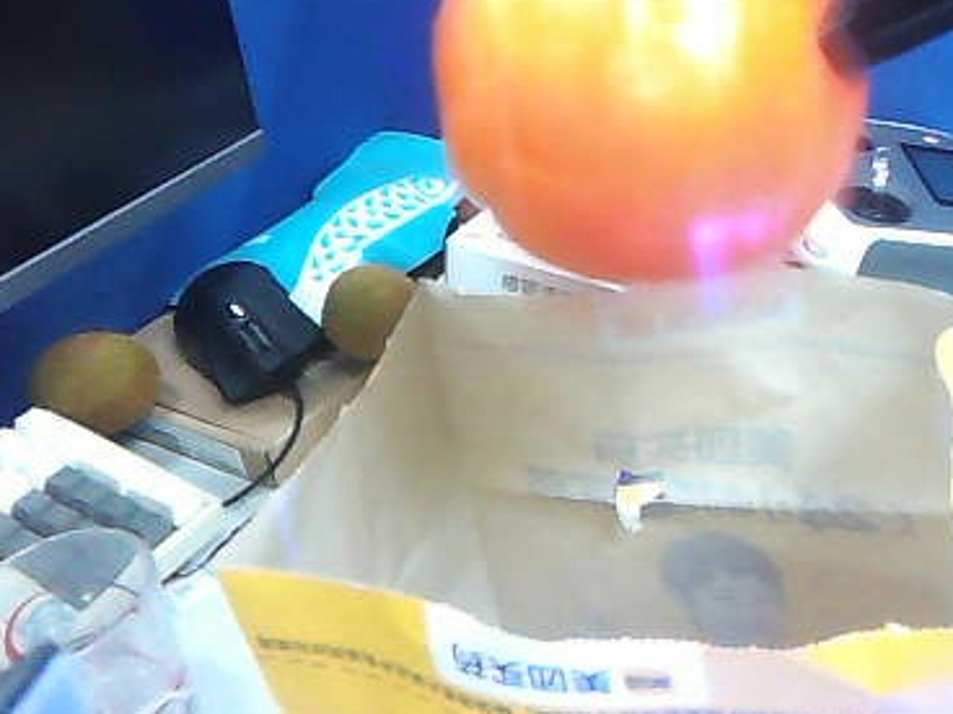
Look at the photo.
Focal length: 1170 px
Which of the yellow paper bag near (664, 529) and the glossy orange near (651, 63) is closer to the fingertips?
Between the yellow paper bag near (664, 529) and the glossy orange near (651, 63), the end-of-arm tool is nearest to the glossy orange.
